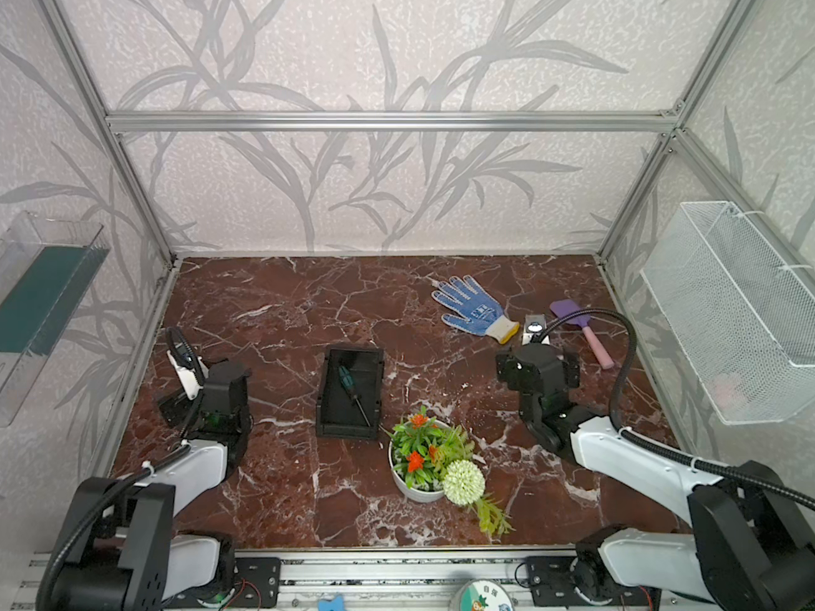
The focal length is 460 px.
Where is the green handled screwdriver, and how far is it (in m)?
(344, 374), 0.978 m
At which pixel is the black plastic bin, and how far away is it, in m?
(349, 402), 0.960 m
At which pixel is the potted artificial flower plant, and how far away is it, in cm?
(433, 458), 70.1 cm
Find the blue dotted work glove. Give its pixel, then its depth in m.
(478, 315), 1.107 m
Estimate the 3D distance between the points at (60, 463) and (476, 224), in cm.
105.5
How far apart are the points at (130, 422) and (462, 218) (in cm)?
89.9
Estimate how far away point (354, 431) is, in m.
0.913
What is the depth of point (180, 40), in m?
0.858
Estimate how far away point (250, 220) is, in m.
1.193
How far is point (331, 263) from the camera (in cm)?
122.8
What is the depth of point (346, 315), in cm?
111.4
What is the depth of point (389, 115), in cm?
97.1
